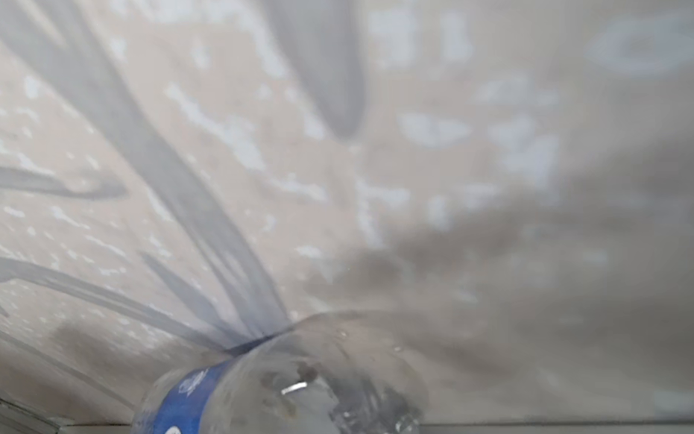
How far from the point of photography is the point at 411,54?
0.080 meters

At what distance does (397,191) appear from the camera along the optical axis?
10.4 centimetres

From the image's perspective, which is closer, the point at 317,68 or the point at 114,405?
the point at 317,68

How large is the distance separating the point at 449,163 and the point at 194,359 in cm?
16.8

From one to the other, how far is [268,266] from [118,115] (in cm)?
5.8

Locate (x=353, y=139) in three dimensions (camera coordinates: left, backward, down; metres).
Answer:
(0.000, -0.096, -0.013)

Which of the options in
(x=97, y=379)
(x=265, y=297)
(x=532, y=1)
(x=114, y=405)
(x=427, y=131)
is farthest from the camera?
(x=114, y=405)

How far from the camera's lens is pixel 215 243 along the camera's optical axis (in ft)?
0.453

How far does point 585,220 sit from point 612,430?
7.3 centimetres

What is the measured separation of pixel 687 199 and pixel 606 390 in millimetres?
64

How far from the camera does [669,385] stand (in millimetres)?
132

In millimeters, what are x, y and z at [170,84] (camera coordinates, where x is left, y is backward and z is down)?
(34, -93, -24)

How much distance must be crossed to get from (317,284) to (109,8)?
86 millimetres

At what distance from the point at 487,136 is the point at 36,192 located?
129 mm

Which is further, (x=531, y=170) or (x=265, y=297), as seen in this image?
(x=265, y=297)

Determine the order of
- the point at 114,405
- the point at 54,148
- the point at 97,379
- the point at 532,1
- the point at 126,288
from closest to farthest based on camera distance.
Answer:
the point at 532,1
the point at 54,148
the point at 126,288
the point at 97,379
the point at 114,405

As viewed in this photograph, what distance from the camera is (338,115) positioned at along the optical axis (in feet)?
0.301

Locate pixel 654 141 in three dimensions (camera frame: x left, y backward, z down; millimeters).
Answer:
(-41, -85, -10)

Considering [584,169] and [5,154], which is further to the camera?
[5,154]

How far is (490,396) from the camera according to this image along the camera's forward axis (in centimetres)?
16.2

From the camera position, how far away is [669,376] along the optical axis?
0.130m

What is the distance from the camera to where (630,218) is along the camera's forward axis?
9.8 cm

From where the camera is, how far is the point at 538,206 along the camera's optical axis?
10.0 centimetres
